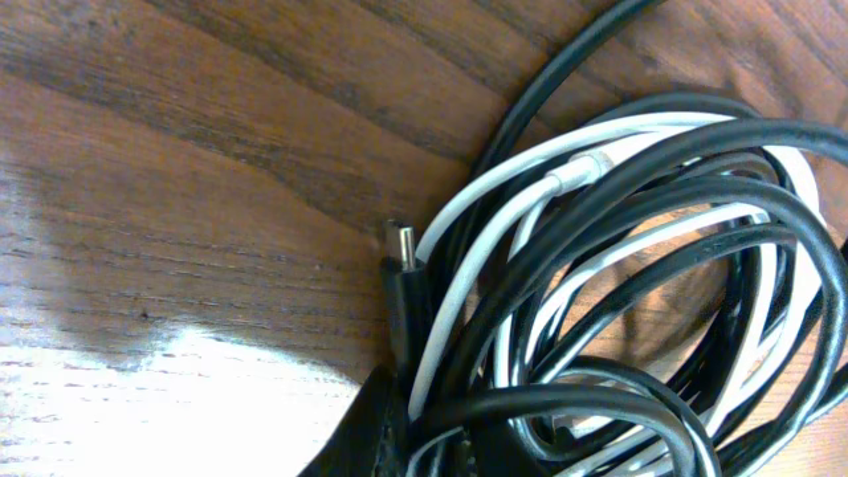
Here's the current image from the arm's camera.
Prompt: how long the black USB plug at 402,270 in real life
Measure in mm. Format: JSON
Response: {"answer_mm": 26}

